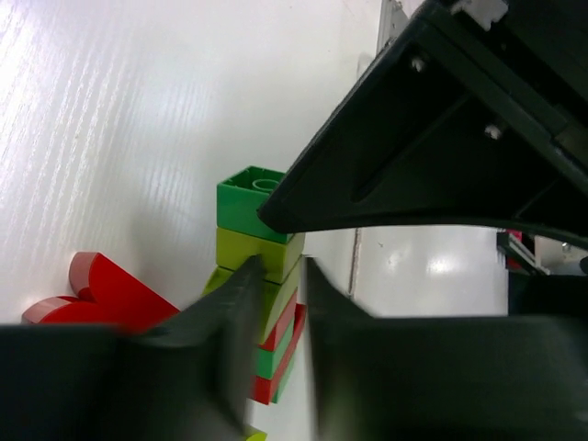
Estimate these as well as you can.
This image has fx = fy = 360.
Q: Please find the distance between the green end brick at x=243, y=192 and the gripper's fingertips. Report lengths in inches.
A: 1.3
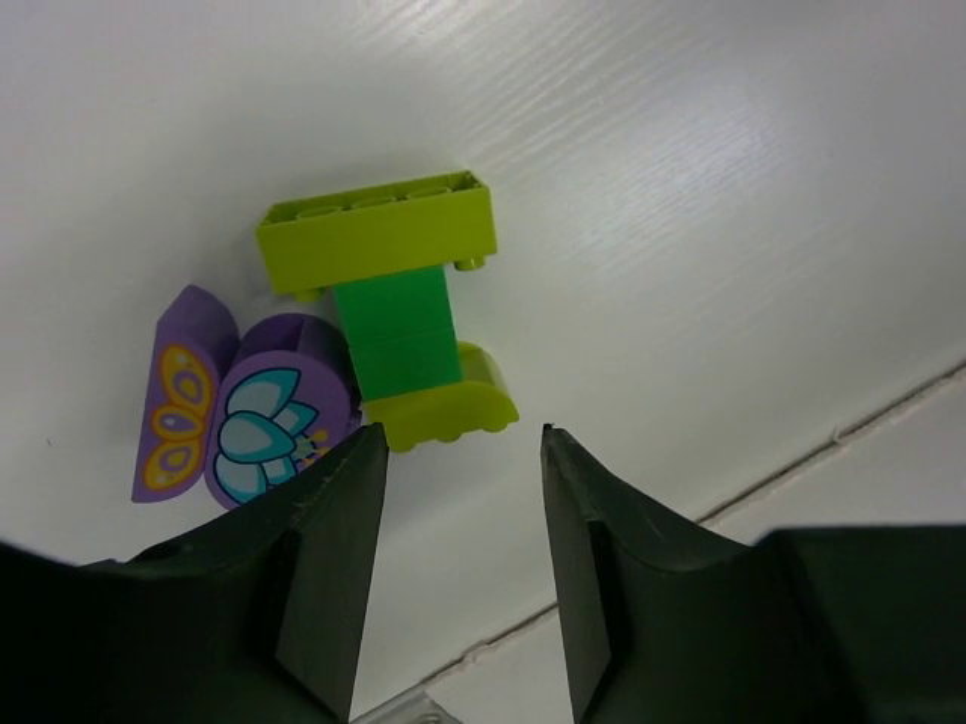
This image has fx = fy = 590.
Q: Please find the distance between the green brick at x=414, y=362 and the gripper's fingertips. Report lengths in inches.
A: 1.5
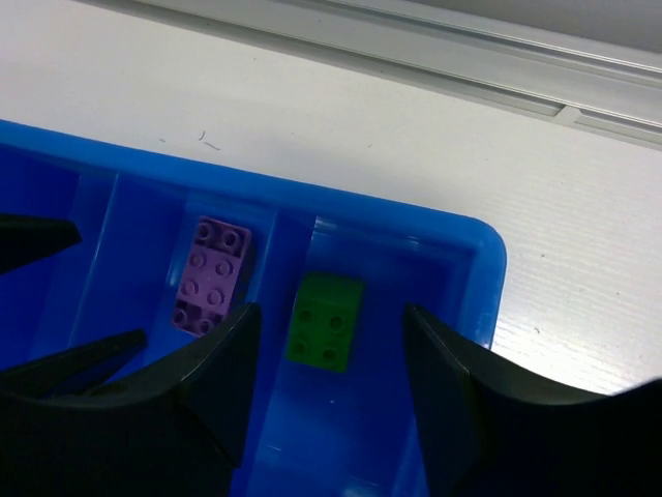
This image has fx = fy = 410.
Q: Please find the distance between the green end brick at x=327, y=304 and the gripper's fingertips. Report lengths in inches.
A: 2.0
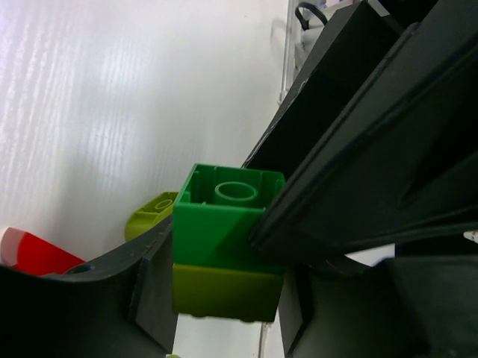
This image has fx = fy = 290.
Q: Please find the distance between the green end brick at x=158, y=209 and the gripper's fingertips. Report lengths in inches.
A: 3.3
